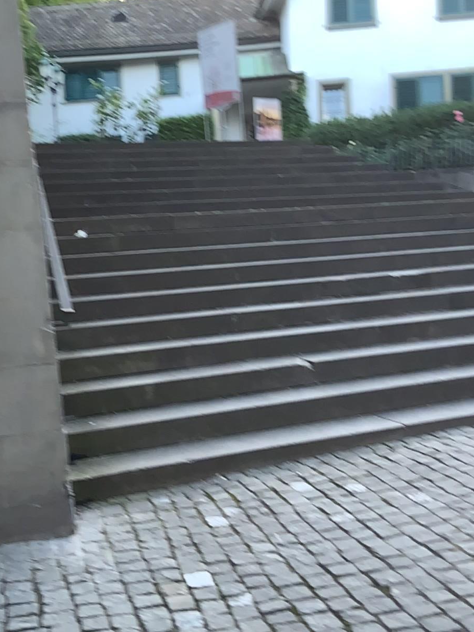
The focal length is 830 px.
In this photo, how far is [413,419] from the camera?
193 inches

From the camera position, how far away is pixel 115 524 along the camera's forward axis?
3733 mm

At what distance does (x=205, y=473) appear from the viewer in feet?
14.3

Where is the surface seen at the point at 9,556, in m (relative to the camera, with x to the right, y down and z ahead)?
(-0.94, 0.99, 3.43)

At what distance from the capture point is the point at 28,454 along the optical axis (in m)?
3.60

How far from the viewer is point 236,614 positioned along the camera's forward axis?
2889mm

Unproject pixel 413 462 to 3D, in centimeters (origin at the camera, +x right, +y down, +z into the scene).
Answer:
(90, 75, 437)

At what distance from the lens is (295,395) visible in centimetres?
505

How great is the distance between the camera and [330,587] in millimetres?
3066

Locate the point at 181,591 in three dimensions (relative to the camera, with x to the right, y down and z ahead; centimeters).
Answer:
(-20, 100, 307)

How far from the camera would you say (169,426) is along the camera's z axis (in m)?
4.68

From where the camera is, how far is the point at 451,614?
2848 mm
